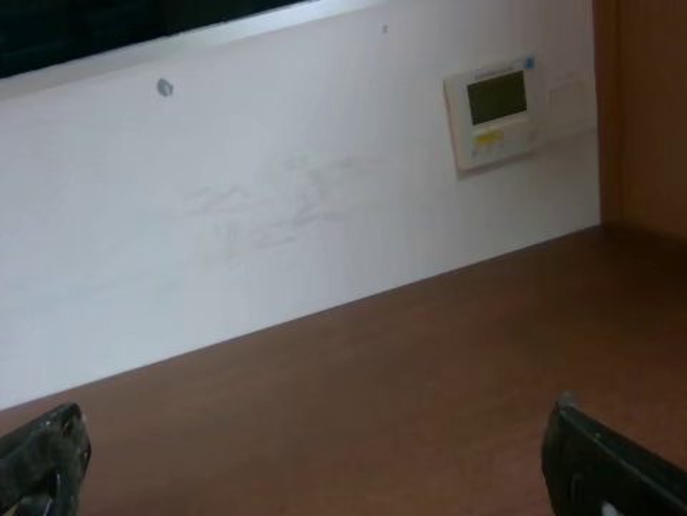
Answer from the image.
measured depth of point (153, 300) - 0.600 m
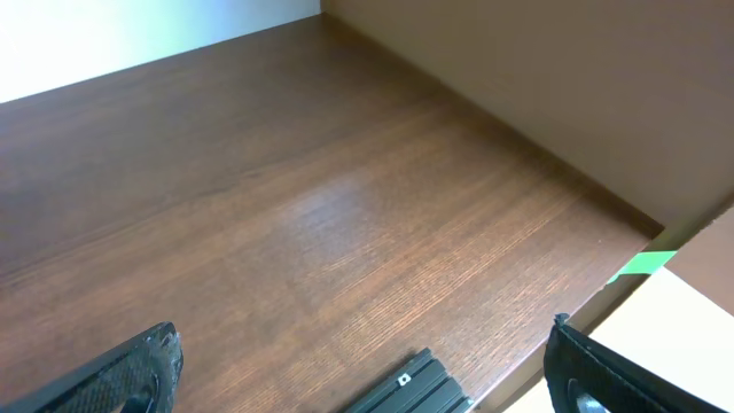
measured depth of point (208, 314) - 0.387 m
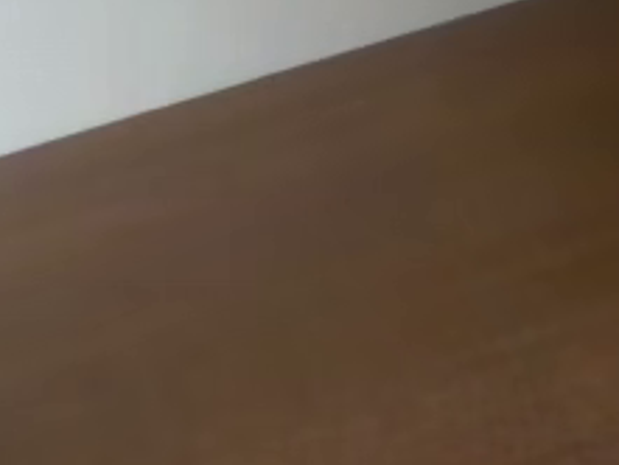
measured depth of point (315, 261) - 0.435 m
